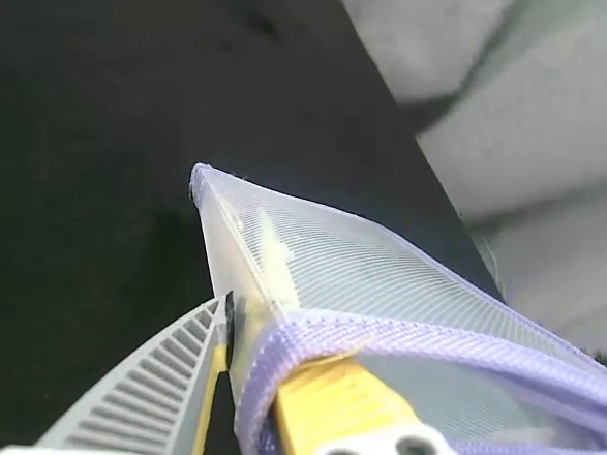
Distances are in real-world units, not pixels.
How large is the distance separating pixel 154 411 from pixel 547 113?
23.15 inches

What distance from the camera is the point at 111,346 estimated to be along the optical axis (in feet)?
0.86

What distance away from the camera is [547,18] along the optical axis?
0.55 m

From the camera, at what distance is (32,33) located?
293mm

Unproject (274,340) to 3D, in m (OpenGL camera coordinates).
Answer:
(-0.007, -0.025, -0.105)

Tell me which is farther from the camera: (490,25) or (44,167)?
(490,25)

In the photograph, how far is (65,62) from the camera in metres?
0.30

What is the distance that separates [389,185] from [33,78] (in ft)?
0.97

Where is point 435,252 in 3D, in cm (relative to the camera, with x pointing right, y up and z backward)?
(12.2, -2.3, -44.1)

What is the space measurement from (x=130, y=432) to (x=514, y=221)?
714 millimetres

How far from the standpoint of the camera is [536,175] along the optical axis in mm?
603

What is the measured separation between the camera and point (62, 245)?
262 mm

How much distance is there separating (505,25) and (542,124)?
0.13 meters

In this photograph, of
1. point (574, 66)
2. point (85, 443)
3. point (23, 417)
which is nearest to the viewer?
point (85, 443)

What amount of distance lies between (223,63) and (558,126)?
40.0cm

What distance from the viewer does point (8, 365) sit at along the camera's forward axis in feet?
0.75

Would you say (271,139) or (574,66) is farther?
(574,66)

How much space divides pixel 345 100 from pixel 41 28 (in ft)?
0.84

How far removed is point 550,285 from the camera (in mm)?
658

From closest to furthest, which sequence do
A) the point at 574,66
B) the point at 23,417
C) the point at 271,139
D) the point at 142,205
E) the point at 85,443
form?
the point at 85,443 < the point at 23,417 < the point at 142,205 < the point at 271,139 < the point at 574,66

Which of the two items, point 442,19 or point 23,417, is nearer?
point 23,417

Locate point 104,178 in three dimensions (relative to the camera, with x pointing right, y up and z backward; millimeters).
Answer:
(-124, 31, -289)

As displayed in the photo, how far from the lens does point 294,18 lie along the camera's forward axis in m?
0.45
